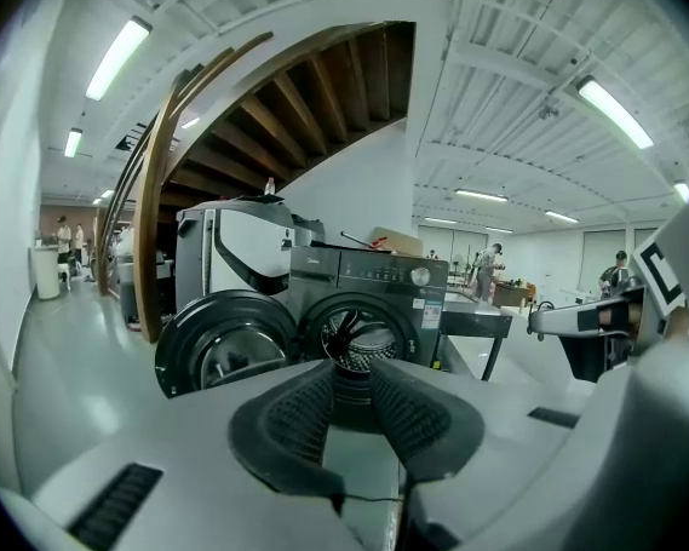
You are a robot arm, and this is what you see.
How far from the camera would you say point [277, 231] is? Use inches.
It's roughly 40.4 inches from the lens.
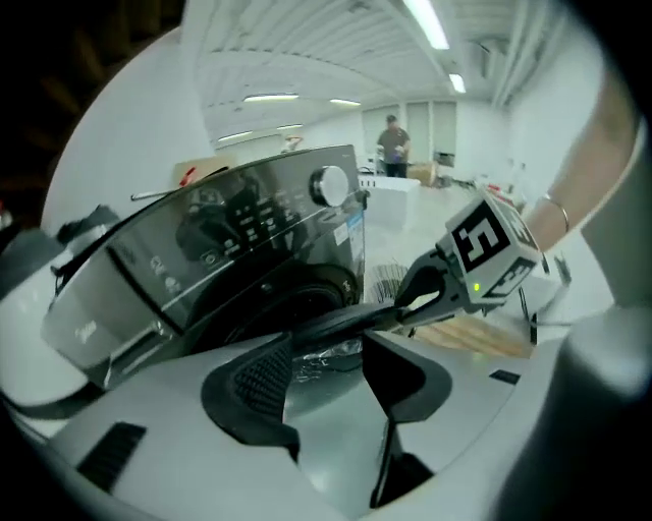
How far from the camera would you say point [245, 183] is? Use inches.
It's roughly 6.1 inches from the lens.
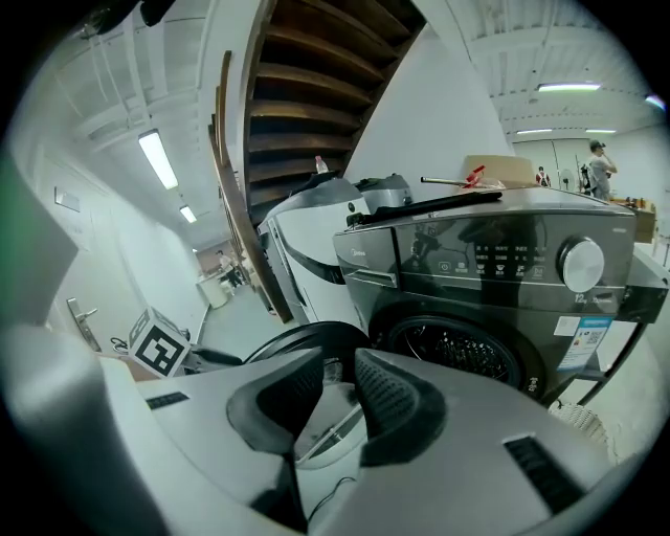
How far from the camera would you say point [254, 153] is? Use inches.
It's roughly 41.5 inches from the lens.
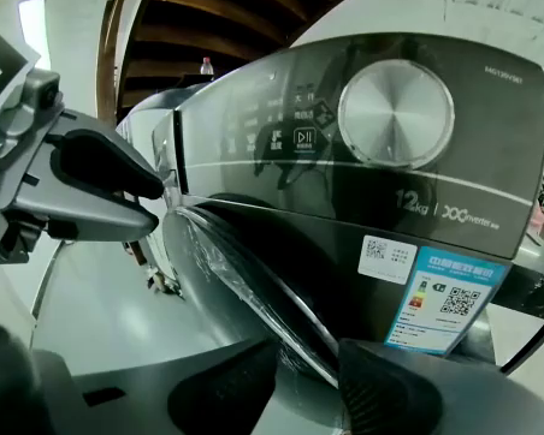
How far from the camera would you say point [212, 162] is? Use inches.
It's roughly 8.7 inches from the lens.
